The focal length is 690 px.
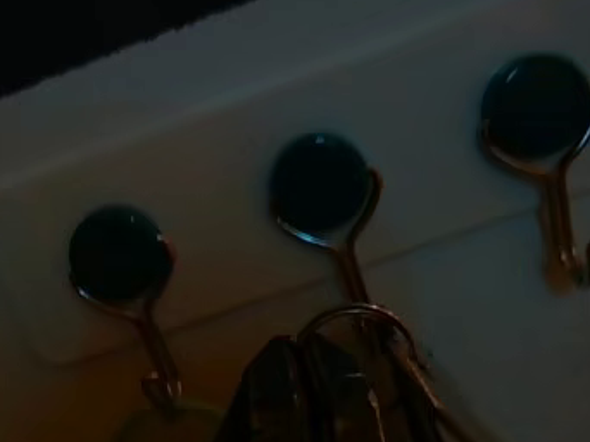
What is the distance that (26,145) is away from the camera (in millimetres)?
154

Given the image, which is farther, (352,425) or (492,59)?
(492,59)

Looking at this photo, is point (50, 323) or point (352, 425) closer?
point (352, 425)

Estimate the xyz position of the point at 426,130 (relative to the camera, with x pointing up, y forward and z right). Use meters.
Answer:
(0.019, 0.153, 0.028)

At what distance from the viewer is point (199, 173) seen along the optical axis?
0.154 metres

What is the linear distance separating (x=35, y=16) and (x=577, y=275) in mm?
133

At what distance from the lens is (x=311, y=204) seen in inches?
5.96

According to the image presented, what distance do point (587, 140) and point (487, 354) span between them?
0.050 metres

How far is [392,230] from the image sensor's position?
153 mm

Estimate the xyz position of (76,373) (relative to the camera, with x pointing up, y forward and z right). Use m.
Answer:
(-0.034, 0.152, -0.049)

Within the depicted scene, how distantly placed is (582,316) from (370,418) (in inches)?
3.51

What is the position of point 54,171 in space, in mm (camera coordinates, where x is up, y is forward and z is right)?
(11, 153, -53)

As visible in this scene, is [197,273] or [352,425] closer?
[352,425]

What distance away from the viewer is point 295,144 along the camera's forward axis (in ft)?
0.499

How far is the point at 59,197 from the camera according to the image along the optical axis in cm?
15.3

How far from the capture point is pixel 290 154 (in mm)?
152

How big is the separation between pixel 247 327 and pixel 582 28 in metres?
0.094

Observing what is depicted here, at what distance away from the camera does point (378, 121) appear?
0.504ft

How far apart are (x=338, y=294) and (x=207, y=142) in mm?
44

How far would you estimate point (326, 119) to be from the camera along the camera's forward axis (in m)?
0.154
